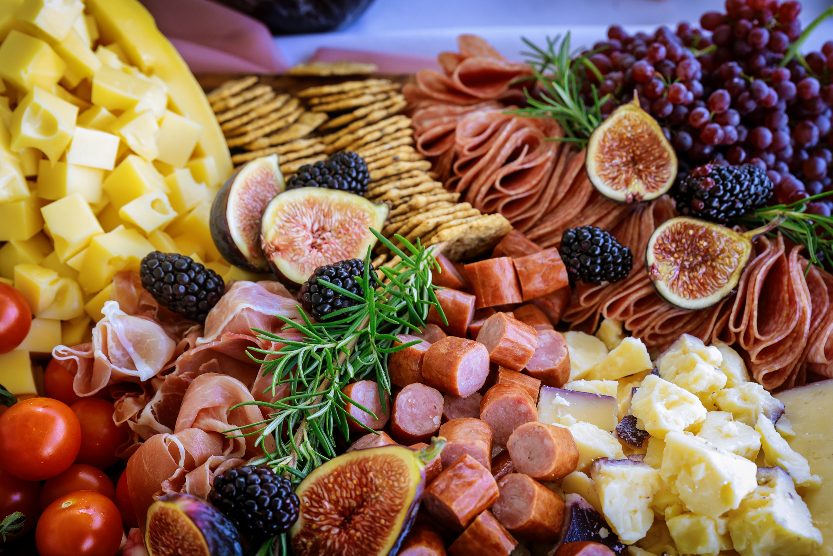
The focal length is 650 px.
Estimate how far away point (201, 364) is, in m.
0.24
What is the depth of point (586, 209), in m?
0.28
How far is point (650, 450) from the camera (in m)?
0.21
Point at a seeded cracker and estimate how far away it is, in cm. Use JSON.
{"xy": [340, 87], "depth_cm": 31.2}
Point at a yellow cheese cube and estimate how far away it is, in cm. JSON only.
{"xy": [705, 474], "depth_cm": 18.7}
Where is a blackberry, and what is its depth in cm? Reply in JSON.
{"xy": [722, 192], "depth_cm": 25.0}
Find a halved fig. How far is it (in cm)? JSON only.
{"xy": [698, 261], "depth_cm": 26.1}
